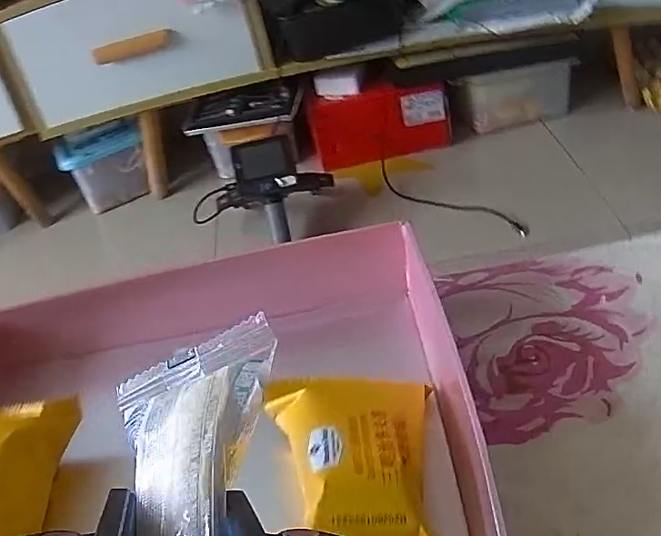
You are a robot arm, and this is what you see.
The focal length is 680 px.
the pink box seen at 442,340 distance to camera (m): 0.28
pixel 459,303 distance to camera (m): 0.35
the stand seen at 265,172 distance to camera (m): 0.92
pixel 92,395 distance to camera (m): 0.34
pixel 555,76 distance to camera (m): 1.11
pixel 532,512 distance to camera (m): 0.25
